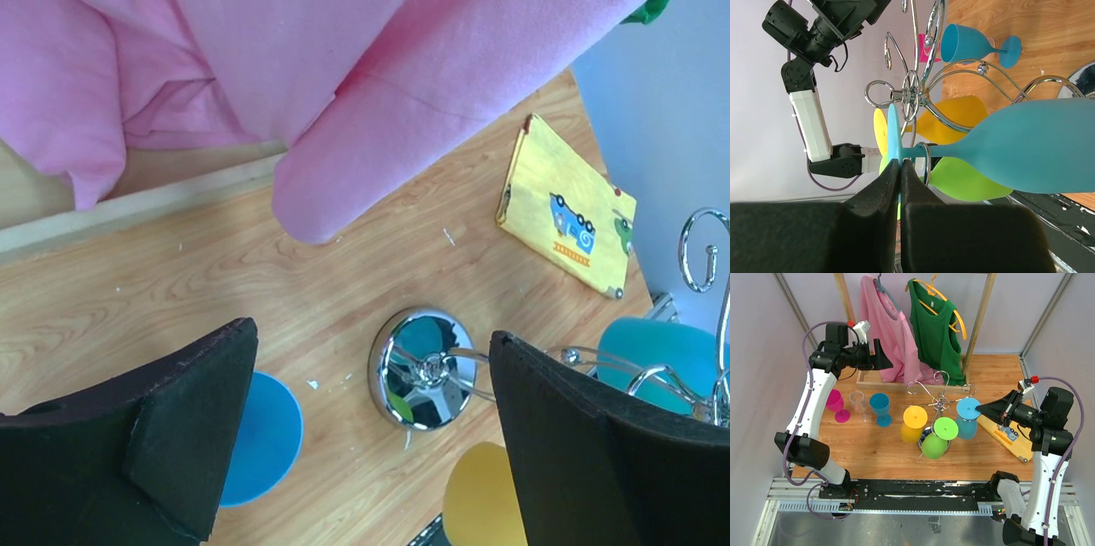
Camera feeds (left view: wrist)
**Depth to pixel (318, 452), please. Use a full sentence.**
The distance from the camera to pixel (318, 452) is 469 mm.

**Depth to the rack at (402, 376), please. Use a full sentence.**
The distance from the camera to the rack at (402, 376) is 502 mm.

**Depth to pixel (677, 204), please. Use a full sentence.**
The distance from the camera to pixel (677, 204) is 747 mm.

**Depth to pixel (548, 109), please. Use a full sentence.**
The distance from the camera to pixel (548, 109) is 695 mm.

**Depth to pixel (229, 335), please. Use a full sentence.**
The distance from the camera to pixel (229, 335) is 127 mm.

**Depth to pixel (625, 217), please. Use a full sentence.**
The distance from the camera to pixel (625, 217) is 754 mm.

